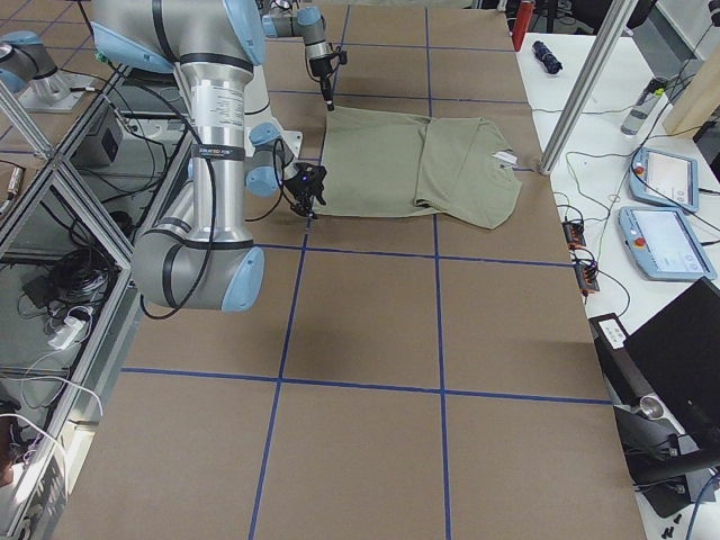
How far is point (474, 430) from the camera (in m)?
0.95
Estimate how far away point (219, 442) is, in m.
0.94
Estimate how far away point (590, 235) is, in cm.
141.9
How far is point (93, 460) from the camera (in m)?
0.92
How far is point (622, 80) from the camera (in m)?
1.97
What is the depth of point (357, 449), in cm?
93.0
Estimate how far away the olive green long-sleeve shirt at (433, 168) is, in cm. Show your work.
Physical size ≈ 59.5 cm
Edge pixels: (347, 161), (519, 175)
Size in the image = √((519 - 347)² + (175 - 161)²) = 173 px
Focal length ≈ 420 px
Distance = focal length · physical size / size in the image = 420 · 59.5 / 173 = 144.5 cm
